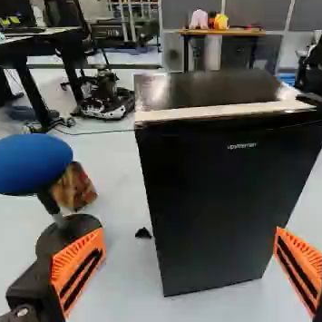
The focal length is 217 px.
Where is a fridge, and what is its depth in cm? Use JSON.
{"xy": [220, 196], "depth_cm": 59.0}
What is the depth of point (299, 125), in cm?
49.3
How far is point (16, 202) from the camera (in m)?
1.40
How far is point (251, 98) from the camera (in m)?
0.55
